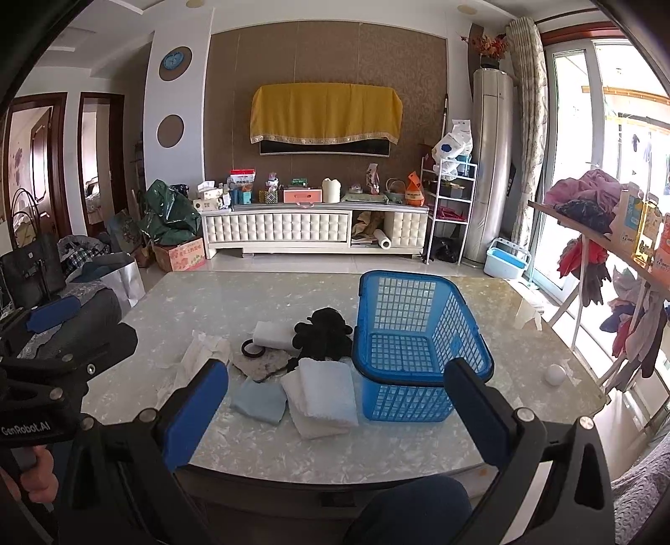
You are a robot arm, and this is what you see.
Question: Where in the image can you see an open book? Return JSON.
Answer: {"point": null}

Question: Could you estimate how far the crumpled white cloth at pixel 200,351 is from the camera? Measure in inches. Return JSON.
Answer: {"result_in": 16.4}

Question: How do the surface at 372,180 and the light blue cloth compare, which is closer to the camera? Return JSON.
Answer: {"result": "light blue cloth"}

Question: Guess how far the marble table at pixel 234,302 is from the lens. Measure in inches. Return JSON.
Answer: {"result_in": 23.8}

